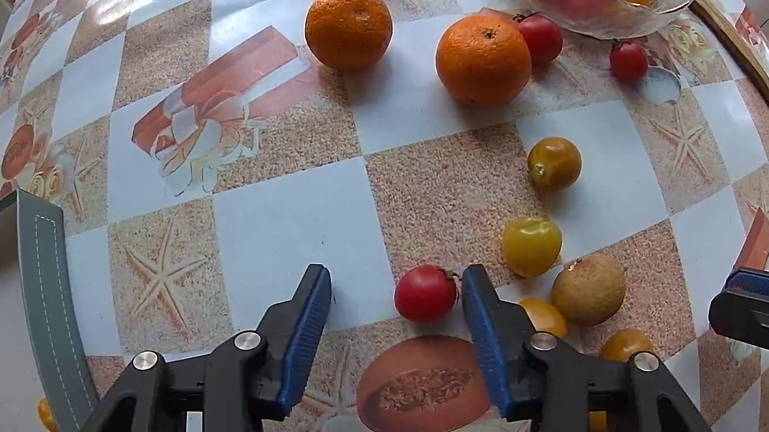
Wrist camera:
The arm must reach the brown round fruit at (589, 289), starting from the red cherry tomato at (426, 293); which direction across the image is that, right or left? Right
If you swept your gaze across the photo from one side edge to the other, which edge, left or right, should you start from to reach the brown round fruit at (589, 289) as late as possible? Left
